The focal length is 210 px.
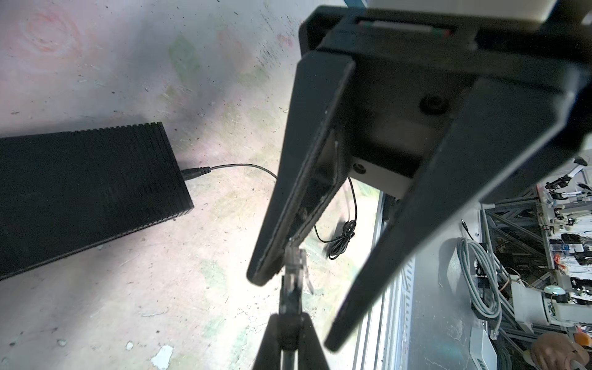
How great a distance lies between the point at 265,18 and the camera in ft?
0.911

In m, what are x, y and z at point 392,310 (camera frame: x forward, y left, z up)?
(0.337, -0.171, -0.164)

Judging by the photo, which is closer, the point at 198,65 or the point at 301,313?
the point at 301,313

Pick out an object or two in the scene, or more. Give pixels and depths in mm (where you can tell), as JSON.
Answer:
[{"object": "clear plug", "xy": [294, 259]}, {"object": "switch", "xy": [89, 195], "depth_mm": 126}, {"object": "table", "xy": [192, 304], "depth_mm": 172}]

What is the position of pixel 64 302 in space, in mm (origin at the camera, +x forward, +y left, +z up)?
(131, 142, -59)

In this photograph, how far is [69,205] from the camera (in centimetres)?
12.1

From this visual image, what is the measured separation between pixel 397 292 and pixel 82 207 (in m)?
0.409

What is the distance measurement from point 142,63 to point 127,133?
0.080 m

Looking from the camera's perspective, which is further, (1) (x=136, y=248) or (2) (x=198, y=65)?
(2) (x=198, y=65)

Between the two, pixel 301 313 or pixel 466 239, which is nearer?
pixel 301 313

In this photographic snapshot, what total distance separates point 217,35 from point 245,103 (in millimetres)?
74

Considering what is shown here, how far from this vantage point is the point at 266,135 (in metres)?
0.246

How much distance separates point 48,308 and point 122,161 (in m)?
0.094

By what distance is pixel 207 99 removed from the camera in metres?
0.210

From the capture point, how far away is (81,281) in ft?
0.449

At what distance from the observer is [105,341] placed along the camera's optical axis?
13.9cm

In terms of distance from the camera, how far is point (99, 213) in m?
0.128

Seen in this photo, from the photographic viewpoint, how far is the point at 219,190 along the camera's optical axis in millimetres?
202
